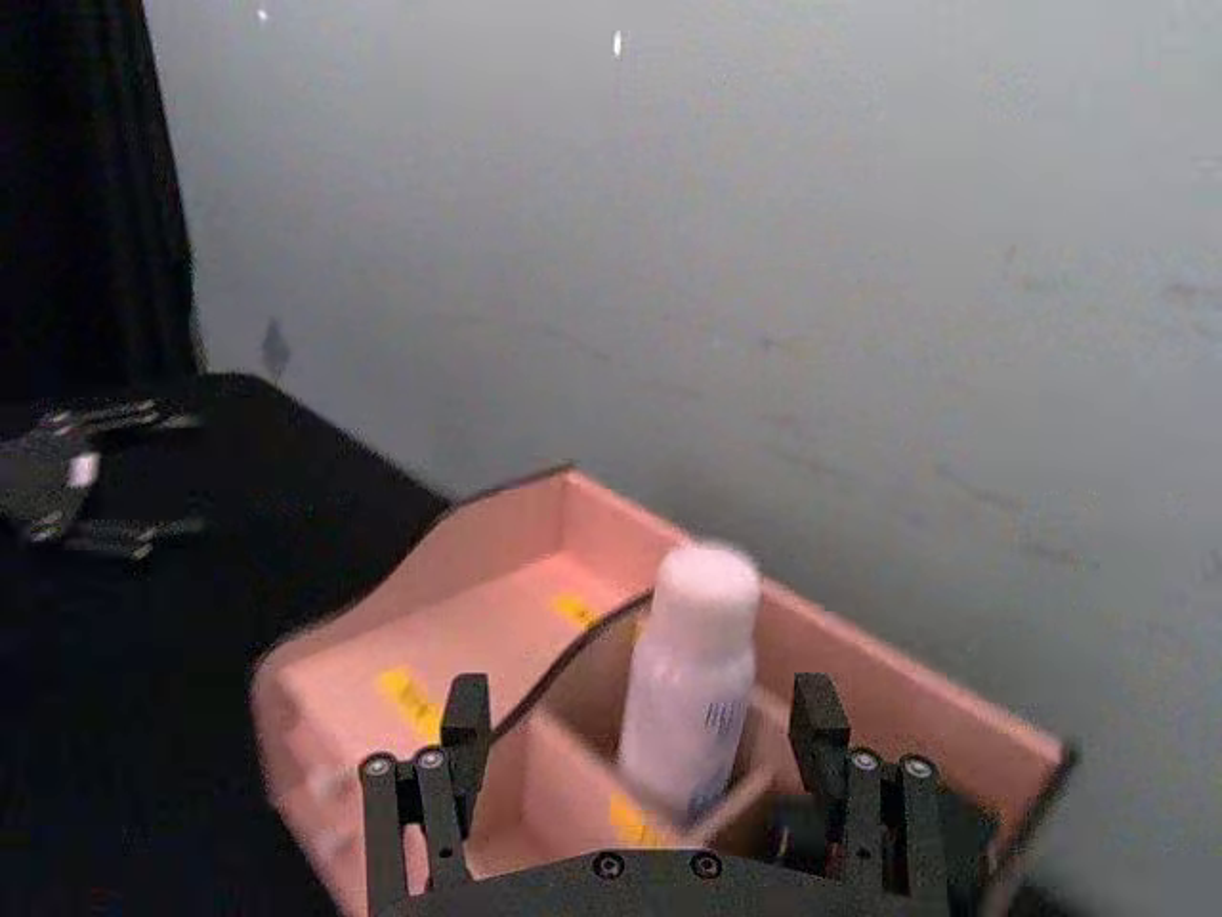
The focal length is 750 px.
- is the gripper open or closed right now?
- it's open, with its two fingers spread apart.
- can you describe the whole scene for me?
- a pink divided box sits on a black surface next to a plain grey wall, with a white bottle standing in one of its compartments and some yellow labels inside. the black gripper is in the foreground at the bottom, and another gripper-like device is off to the left. there's also a dark curtain in the upper left.
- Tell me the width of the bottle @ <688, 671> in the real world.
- About 4.4 cm, judging by the image.
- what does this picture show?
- a black robot gripper in front of a pink compartment box holding a white bottle, beside a grey wall.
